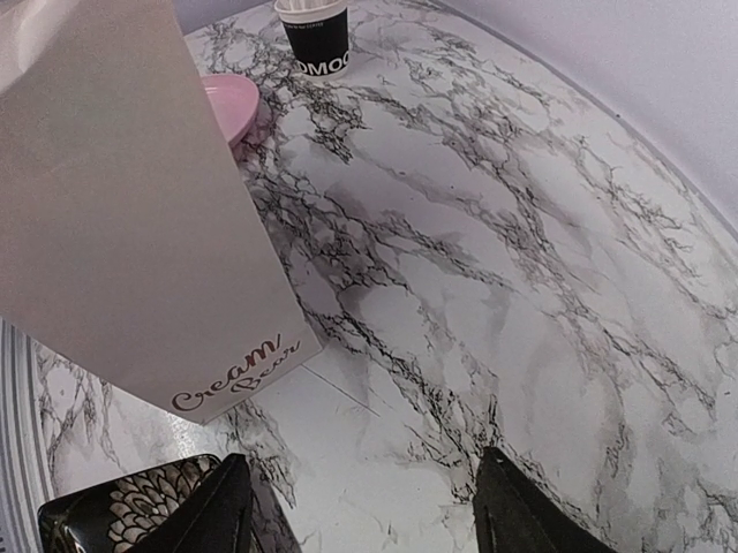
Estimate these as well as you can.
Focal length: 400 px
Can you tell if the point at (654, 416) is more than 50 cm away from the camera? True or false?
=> false
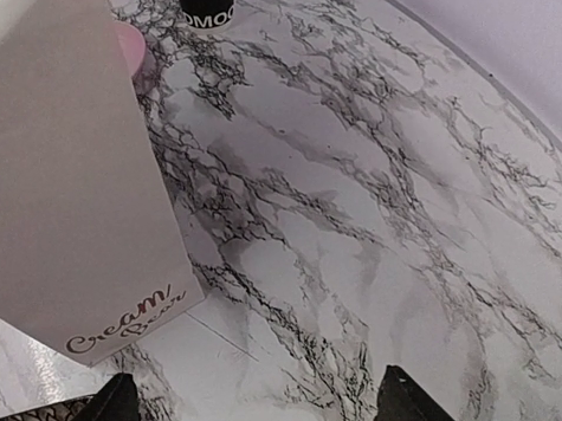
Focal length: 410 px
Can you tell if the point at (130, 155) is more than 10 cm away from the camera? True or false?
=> true
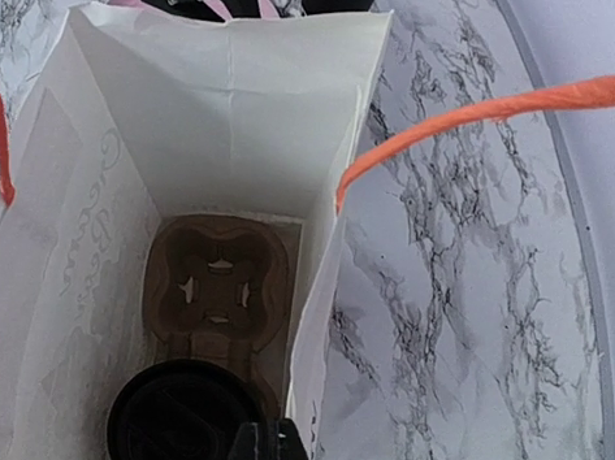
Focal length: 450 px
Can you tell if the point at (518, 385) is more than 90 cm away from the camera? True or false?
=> false
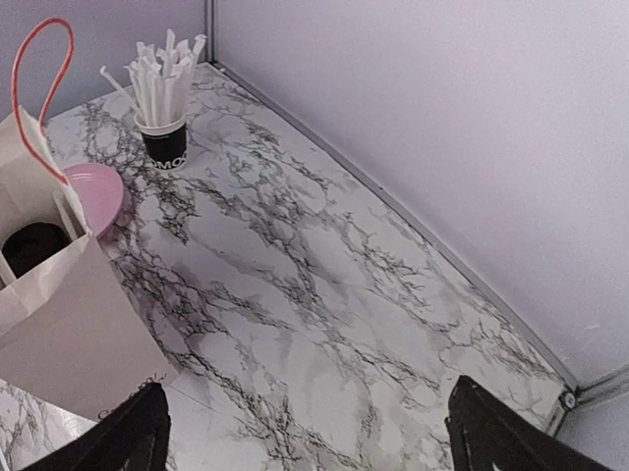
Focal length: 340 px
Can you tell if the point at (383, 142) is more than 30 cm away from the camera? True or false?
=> true
